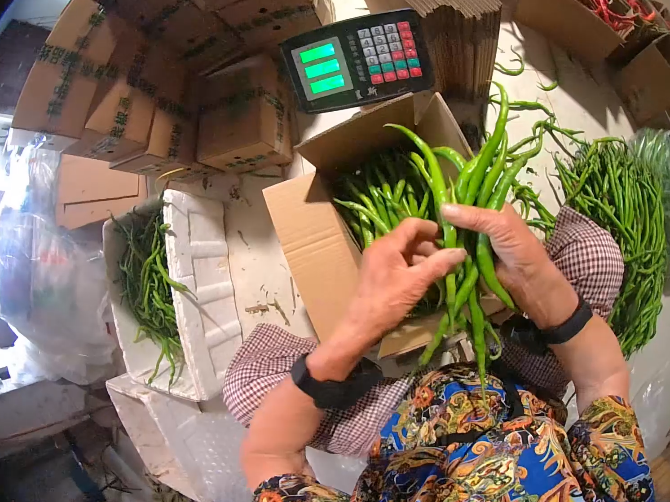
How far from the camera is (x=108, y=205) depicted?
697 millimetres

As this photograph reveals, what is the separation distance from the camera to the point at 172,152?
0.587m

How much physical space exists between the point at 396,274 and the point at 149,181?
1177 millimetres

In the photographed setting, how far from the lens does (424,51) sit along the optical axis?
350mm

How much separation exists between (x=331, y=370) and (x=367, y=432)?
22.3cm

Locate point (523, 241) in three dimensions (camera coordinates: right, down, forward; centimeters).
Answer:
(17.1, -0.9, 20.9)

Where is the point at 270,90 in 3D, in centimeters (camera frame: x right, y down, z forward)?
(-17.7, -43.1, 63.7)

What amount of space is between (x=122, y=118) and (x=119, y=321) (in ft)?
2.442

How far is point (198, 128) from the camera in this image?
63.1 centimetres

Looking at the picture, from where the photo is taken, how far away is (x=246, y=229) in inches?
32.66

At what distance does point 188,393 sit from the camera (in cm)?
62.4

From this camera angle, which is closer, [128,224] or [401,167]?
[401,167]

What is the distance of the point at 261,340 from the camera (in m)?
0.446

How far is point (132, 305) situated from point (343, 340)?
830mm

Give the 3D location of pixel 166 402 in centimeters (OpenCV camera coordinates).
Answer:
(-65.7, 57.4, 79.4)

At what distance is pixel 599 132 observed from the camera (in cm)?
49.8

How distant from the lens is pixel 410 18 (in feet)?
1.017

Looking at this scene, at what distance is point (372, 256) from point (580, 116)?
87.8 cm

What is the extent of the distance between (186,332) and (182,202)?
0.340 meters
